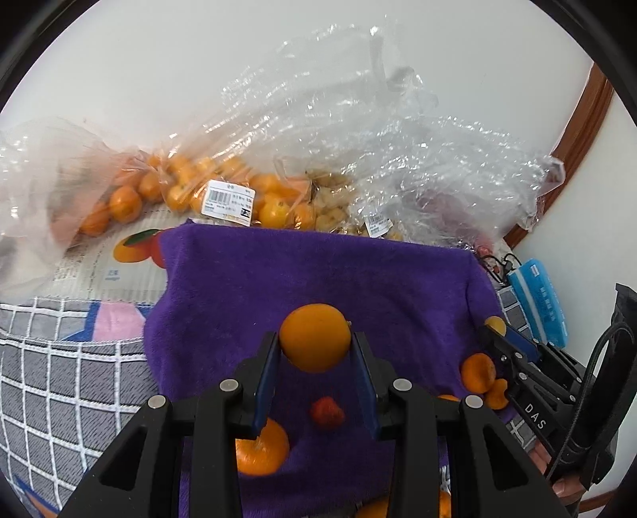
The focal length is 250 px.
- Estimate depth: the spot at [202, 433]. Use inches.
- The depth is 2.1 inches.
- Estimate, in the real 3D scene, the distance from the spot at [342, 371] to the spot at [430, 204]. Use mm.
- The distance is about 194 millimetres.
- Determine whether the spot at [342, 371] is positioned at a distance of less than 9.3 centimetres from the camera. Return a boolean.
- false
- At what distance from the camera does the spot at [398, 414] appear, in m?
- Roughly 0.068 metres.
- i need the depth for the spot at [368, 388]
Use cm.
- The camera is 7.8 centimetres from the spot at [368, 388].
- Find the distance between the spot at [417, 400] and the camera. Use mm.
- Estimated at 67 millimetres.
